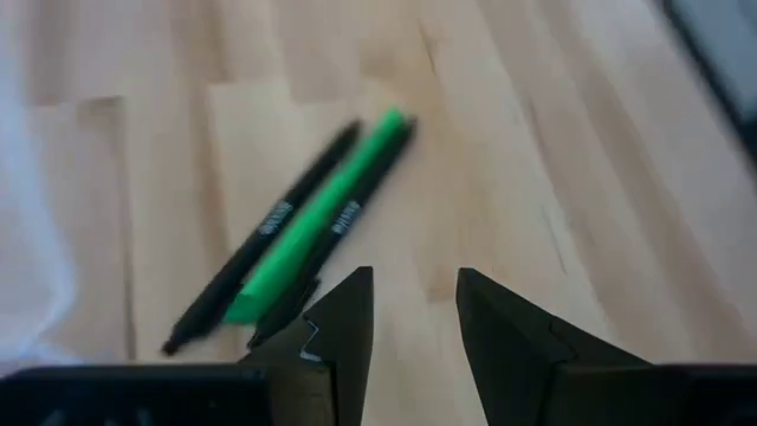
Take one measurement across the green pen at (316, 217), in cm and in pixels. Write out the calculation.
Physical size ≈ 14.5 cm
Edge pixels: (238, 324), (396, 109)
Apparent size = √((396 - 238)² + (324 - 109)²) = 267 px
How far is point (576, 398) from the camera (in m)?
0.052
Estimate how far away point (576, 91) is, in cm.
25.7
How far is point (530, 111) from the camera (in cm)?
24.5
